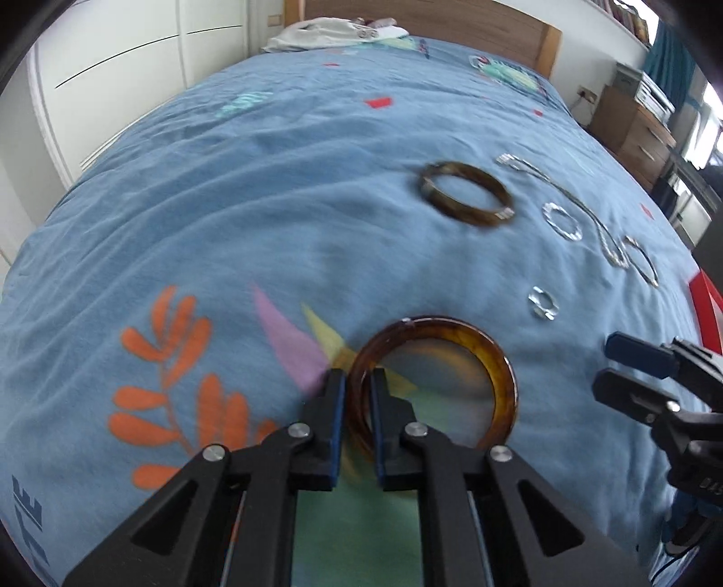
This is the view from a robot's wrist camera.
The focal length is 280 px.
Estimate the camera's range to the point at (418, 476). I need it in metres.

0.066

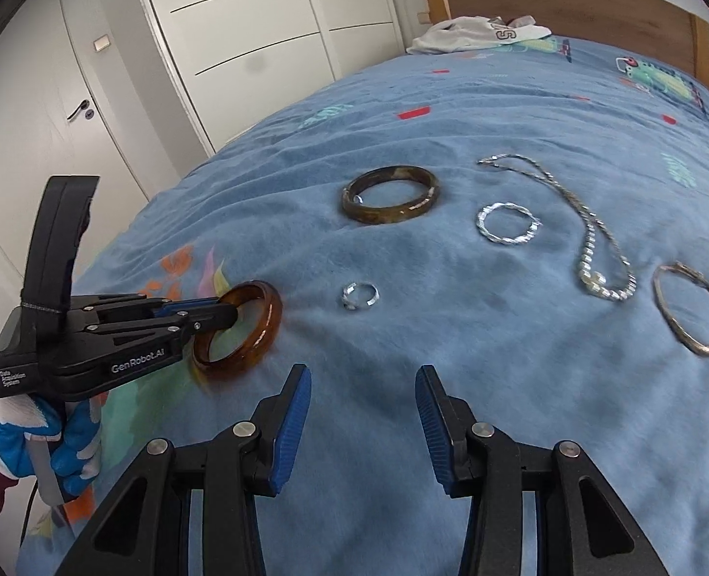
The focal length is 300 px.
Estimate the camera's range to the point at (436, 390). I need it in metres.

0.096

